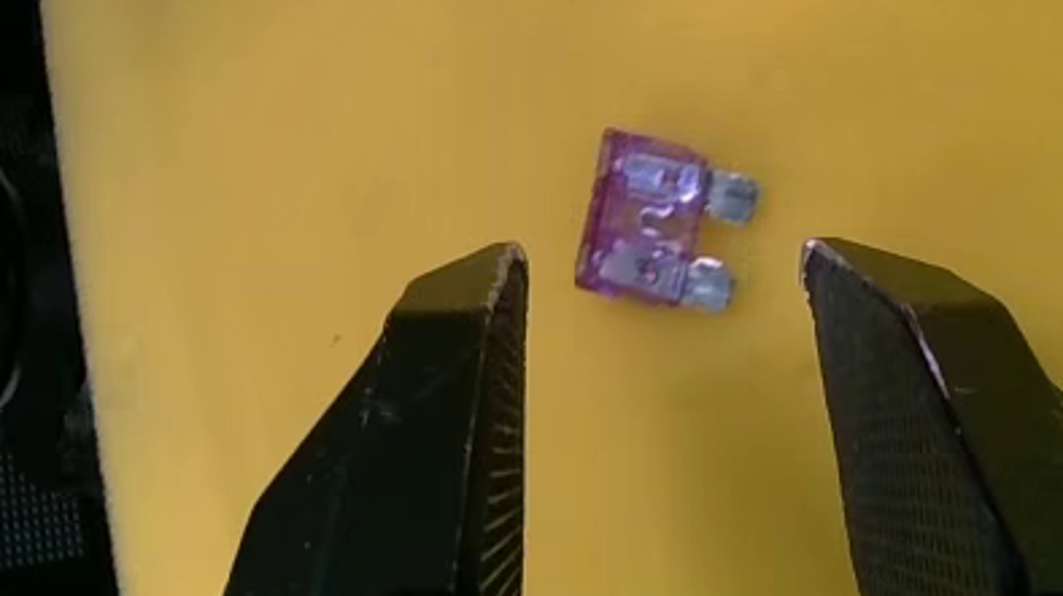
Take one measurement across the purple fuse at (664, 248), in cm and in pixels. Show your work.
Physical span ≈ 1.7 cm
Endpoints: (654, 302), (684, 149)
Apparent span = √((684 − 654)² + (302 − 149)²) = 156 px
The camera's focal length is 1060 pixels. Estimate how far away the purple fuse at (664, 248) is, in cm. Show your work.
Distance = focal length × physical span ÷ apparent span = 1060 × 1.7 ÷ 156 = 11.6 cm
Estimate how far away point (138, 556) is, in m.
0.187
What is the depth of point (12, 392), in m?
0.282
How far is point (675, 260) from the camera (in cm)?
11.6
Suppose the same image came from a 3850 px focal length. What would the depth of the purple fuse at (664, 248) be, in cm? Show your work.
Distance = focal length × physical span ÷ apparent span = 3850 × 1.7 ÷ 156 = 42.0 cm
